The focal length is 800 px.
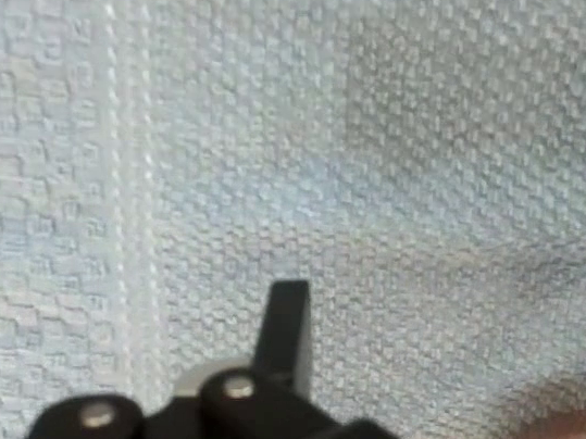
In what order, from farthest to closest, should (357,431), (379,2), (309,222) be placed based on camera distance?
(309,222), (379,2), (357,431)

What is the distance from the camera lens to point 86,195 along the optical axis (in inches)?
9.03

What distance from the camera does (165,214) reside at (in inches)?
8.99

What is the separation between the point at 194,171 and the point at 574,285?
112mm

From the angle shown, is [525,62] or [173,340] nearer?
[525,62]

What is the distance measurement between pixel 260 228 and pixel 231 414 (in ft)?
0.377

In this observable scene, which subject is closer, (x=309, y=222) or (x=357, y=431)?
(x=357, y=431)

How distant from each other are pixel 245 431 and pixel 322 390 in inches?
5.51

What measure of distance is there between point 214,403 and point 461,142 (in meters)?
0.123

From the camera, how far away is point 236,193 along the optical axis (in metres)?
0.223

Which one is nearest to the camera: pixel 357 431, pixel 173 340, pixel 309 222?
pixel 357 431

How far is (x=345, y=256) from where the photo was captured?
0.227 m

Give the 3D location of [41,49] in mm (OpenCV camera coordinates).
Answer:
(-64, -44, 215)

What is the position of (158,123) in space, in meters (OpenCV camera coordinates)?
(-0.035, -0.026, 0.220)

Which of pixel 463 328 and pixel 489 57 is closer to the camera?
pixel 489 57

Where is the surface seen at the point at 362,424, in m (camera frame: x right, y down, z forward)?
(0.009, 0.025, 0.098)

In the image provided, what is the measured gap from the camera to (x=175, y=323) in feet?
0.790

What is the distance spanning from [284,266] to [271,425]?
123 millimetres

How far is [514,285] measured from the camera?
0.223 metres

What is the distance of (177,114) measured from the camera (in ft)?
0.715

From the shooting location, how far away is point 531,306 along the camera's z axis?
22.5 cm

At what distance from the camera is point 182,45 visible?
211 mm

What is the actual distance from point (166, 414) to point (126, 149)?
116mm
